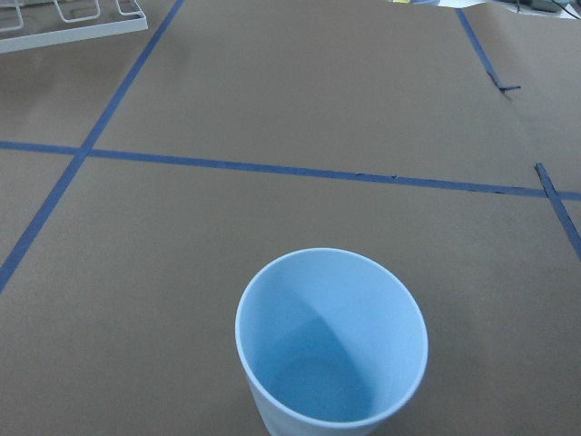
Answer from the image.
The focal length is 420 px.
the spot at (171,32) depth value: 21.3 inches
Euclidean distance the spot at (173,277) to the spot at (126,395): 3.2 inches
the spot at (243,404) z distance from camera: 9.2 inches
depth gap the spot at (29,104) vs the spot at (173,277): 5.1 inches
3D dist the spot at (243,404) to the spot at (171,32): 18.8 inches
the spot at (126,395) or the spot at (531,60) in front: the spot at (126,395)
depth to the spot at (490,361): 10.1 inches
